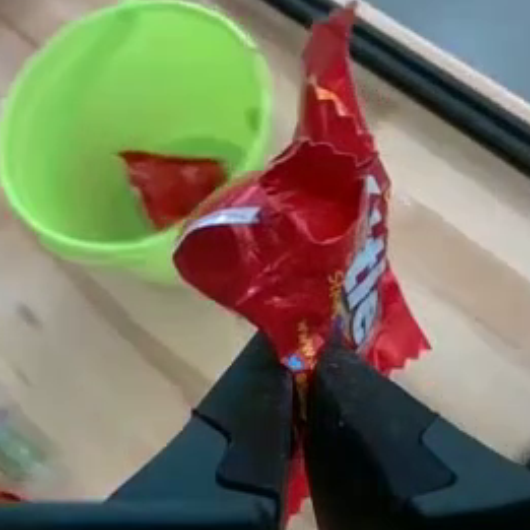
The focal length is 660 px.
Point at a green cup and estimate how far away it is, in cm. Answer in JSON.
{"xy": [147, 80], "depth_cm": 40.4}
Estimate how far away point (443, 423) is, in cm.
7.4
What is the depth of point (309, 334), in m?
0.098
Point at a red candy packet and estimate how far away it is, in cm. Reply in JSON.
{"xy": [281, 250], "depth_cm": 9.6}
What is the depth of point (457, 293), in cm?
38.2
